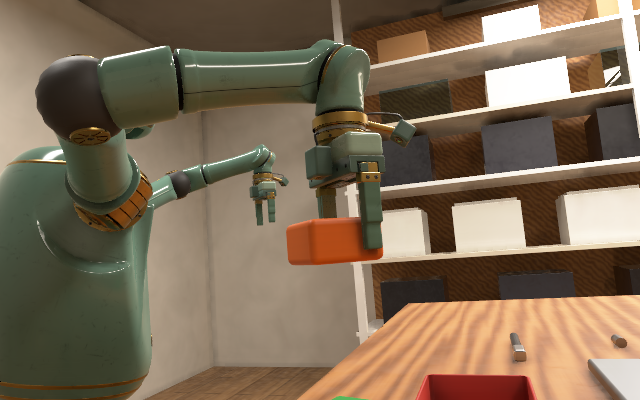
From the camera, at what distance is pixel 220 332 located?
14.826 ft

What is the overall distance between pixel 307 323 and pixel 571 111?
9.035ft

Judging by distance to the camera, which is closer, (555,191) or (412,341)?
(412,341)

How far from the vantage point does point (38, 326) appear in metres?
0.765

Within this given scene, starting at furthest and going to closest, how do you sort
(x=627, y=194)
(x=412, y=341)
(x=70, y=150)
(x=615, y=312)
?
(x=627, y=194)
(x=615, y=312)
(x=412, y=341)
(x=70, y=150)

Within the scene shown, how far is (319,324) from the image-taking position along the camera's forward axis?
13.751 ft

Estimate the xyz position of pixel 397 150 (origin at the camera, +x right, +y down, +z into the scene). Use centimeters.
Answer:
(56.3, -35.9, 335.2)

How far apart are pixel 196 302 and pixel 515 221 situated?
9.535ft

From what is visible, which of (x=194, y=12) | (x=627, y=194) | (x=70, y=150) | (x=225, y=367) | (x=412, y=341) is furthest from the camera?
(x=225, y=367)

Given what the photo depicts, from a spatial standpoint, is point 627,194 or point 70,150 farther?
point 627,194

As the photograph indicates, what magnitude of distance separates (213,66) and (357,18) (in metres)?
3.794

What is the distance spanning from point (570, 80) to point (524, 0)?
0.731 meters

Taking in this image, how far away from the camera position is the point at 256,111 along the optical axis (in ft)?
15.034

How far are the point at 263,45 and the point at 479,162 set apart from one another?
2249 millimetres

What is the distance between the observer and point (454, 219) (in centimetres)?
318.2

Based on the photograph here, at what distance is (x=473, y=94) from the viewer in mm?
3729

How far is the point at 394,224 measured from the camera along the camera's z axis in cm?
331.6

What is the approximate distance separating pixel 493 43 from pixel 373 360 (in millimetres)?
2755

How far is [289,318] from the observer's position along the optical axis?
4.292m

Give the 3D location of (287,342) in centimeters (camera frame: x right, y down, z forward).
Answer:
(-30.1, 132.1, 428.0)

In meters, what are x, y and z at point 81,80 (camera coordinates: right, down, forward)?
(-0.236, -0.118, 0.457)

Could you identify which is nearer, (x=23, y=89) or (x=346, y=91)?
(x=346, y=91)

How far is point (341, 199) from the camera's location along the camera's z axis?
4217 mm
